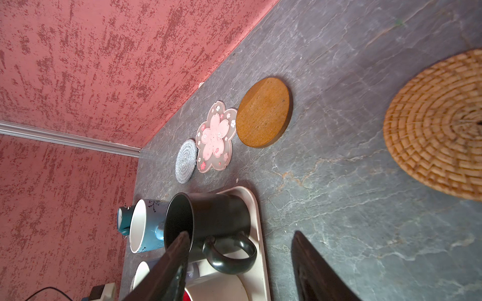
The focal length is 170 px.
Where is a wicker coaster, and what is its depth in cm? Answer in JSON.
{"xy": [438, 124], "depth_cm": 13.7}
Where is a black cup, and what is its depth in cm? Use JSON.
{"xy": [216, 221], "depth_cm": 21.4}
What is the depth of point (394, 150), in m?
0.15
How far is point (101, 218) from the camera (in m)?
0.70
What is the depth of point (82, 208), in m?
0.67
